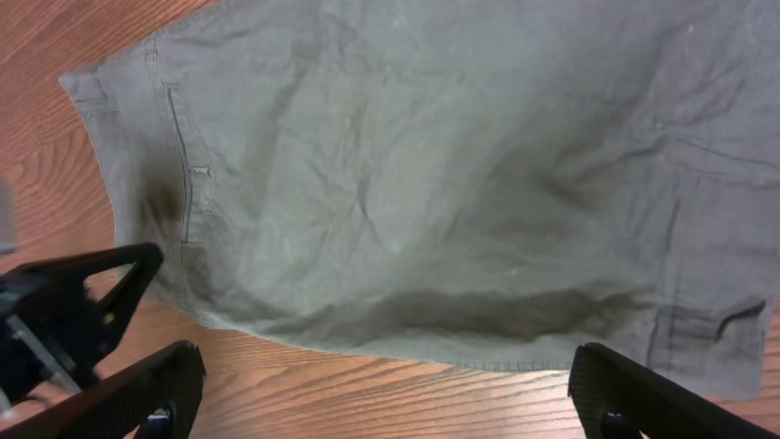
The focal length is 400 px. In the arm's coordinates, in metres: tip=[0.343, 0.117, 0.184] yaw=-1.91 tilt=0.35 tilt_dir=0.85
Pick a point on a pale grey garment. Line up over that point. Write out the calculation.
Pale grey garment: at (456, 182)
Spot straight below the gripper: (478, 189)
Error right in the image ≈ -0.016 m
Error up in the image ≈ 0.003 m
Image right, in the arm's axes = (cos(yaw), sin(yaw)) = (cos(-1.91), sin(-1.91)) = (-0.333, -0.943)
Image up, in the arm's axes = (-sin(yaw), cos(yaw)) = (0.943, -0.333)
Move = error right × image right + error up × image up = -0.016 × (-0.333, -0.943) + 0.003 × (0.943, -0.333) = (0.008, 0.014) m
Goal = tip + move = (0.343, 0.117) + (0.008, 0.014) = (0.351, 0.131) m
Distance to move = √(0.008² + 0.014²) = 0.016 m
Lined up before moving (within 0.02 m)? 0.016 < 0.02, so yes
